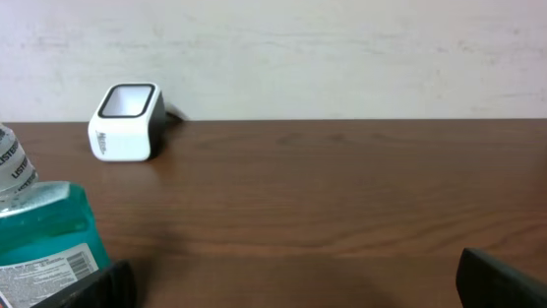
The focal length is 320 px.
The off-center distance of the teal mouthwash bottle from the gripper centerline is 0.147 meters to the left.
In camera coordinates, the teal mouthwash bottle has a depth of 0.187 meters.
